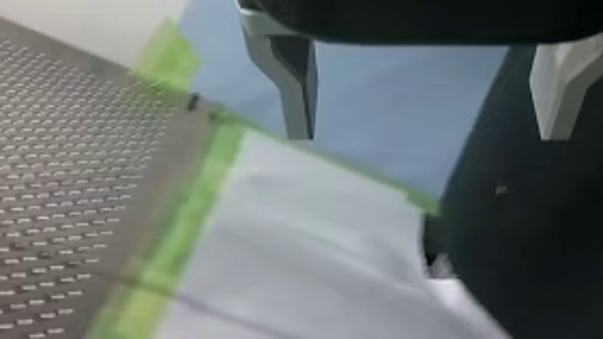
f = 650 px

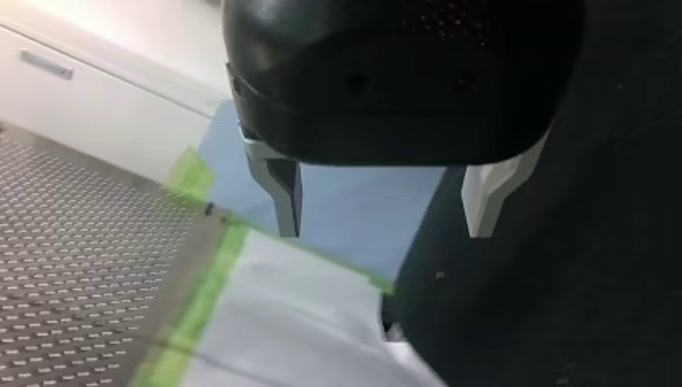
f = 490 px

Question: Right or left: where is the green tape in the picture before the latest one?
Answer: Left.

